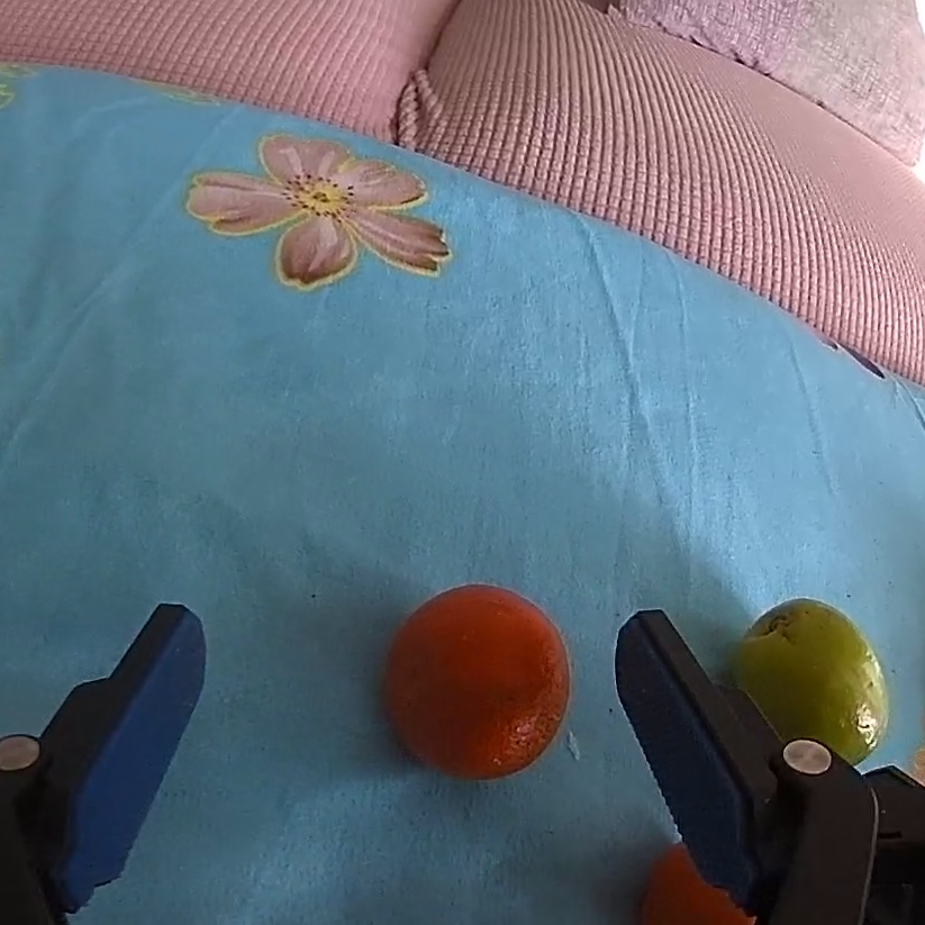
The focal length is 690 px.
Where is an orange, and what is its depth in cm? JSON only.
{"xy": [478, 664], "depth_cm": 12.0}
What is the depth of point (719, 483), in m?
0.204
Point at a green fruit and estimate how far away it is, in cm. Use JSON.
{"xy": [801, 664], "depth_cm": 14.3}
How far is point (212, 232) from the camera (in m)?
0.203
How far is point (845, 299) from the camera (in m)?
0.336
